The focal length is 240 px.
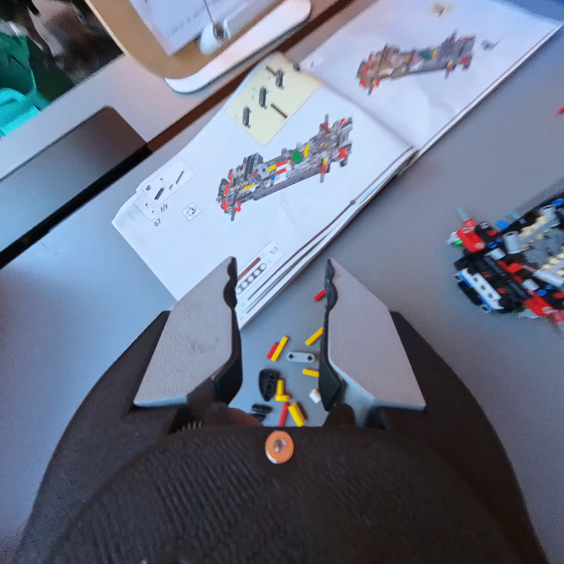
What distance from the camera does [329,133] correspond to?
24.0cm

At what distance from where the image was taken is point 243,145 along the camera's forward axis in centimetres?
25.7

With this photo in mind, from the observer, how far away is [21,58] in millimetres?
1098

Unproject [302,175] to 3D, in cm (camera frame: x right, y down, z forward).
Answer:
(2.0, -10.7, 23.8)

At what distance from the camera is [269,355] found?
209 mm

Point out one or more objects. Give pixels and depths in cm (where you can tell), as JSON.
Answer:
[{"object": "short red pin", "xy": [320, 294]}, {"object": "open instruction booklet", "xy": [274, 189], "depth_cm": 24.0}, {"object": "grey table", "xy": [477, 358], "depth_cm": 19.6}]

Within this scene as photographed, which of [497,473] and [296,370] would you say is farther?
[296,370]

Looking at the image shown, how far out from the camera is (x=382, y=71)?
0.914ft

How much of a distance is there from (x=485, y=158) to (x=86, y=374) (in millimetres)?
448

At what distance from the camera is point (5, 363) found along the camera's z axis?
231mm

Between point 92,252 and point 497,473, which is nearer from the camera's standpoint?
point 497,473

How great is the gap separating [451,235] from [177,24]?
11.96 inches

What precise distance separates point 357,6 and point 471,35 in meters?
0.15

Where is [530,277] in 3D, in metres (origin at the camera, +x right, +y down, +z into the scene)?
(0.194, -0.004, 0.185)

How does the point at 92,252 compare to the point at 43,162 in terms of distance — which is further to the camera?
the point at 43,162

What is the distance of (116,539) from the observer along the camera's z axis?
39 mm

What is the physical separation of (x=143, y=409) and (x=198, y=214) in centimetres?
22.4

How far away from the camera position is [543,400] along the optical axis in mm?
185
